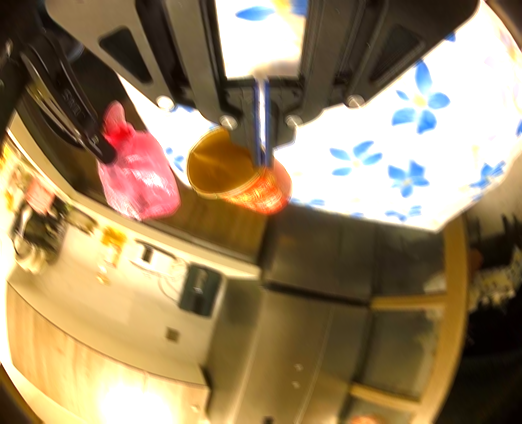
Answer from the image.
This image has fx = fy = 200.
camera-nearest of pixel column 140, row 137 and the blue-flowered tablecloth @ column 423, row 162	pixel column 140, row 137
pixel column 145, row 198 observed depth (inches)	7.1
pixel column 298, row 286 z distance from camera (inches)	32.9
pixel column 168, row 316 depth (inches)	44.6
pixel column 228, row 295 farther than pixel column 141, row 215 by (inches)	40.0
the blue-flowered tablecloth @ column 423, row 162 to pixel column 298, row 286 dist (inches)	28.7
